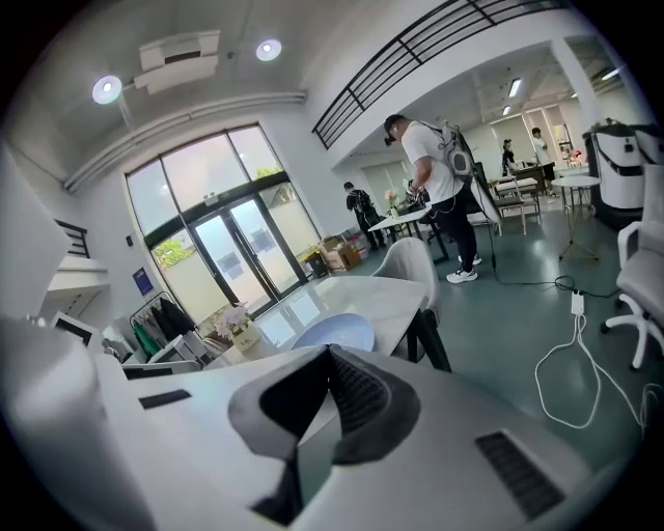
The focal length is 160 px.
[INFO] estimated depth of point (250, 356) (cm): 53
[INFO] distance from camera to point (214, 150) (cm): 255
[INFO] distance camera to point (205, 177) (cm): 251
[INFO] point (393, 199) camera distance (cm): 142
